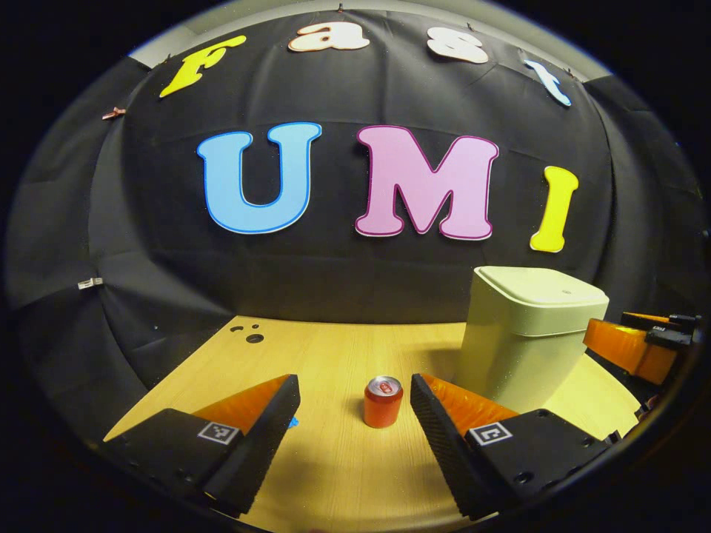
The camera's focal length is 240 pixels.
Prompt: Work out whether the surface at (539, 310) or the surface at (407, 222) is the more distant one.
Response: surface at (407, 222)

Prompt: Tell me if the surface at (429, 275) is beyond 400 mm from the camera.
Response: yes

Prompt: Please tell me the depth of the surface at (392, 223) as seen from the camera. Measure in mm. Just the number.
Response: 550

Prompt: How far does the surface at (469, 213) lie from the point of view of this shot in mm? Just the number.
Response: 524

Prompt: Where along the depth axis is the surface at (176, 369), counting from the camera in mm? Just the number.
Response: 405

